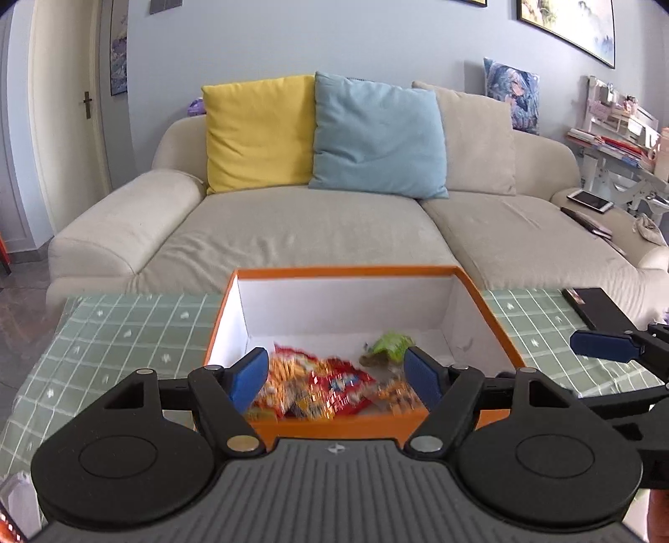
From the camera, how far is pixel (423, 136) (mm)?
913
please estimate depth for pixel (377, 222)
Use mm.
758
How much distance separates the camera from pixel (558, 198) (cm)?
113.1
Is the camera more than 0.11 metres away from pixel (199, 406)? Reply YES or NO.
NO.
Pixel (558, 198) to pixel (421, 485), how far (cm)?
153.6
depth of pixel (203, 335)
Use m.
0.436
